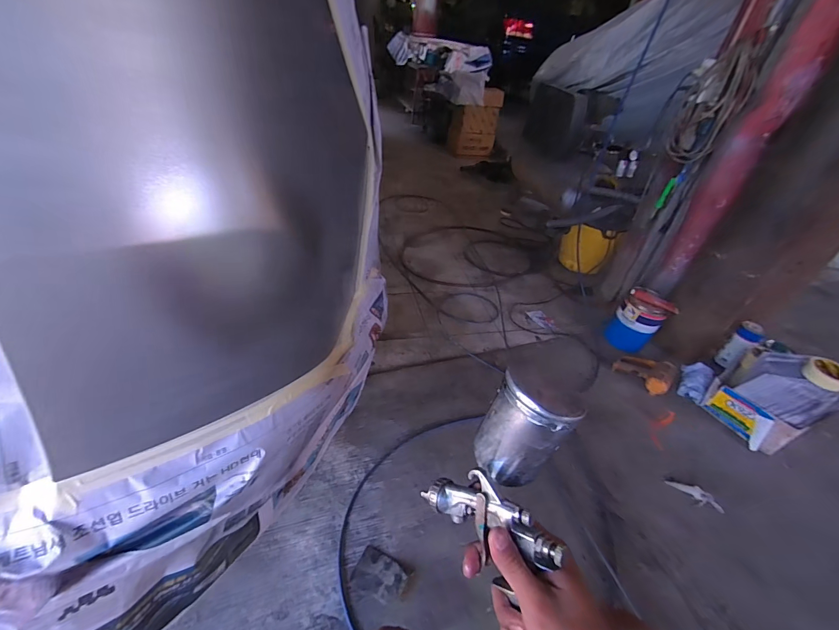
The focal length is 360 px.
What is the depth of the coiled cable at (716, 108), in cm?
117.4
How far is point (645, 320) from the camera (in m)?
1.407
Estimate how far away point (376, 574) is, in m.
0.782
